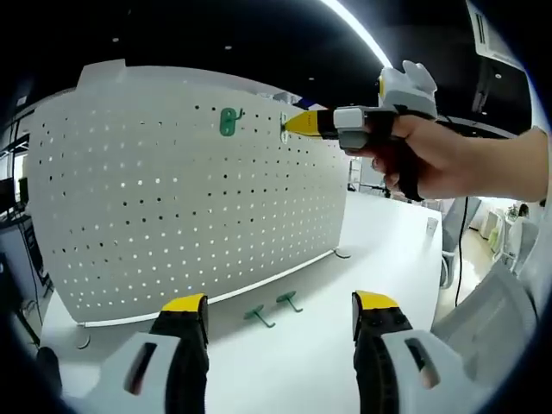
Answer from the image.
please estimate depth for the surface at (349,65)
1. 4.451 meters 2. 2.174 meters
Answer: 2. 2.174 meters
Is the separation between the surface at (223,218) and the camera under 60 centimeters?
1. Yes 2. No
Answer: 1. Yes
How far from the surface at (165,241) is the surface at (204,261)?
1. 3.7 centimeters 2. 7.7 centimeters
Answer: 2. 7.7 centimeters
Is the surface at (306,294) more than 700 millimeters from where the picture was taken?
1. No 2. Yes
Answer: 1. No
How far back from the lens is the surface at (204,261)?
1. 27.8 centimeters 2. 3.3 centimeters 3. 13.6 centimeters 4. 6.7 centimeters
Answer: 1. 27.8 centimeters
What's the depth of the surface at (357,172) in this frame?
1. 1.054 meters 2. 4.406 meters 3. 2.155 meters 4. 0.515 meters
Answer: 2. 4.406 meters
